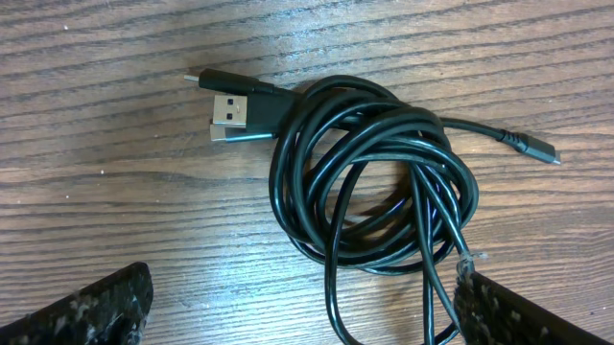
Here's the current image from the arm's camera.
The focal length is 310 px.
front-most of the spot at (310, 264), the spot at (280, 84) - The spot at (280, 84).
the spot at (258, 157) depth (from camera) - 14.8 cm.
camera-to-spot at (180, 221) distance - 15.1 cm.
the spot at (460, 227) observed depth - 14.5 cm.
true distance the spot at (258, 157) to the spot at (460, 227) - 10.0 cm.
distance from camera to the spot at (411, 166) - 14.3 cm.
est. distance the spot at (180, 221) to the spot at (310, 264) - 7.2 cm.
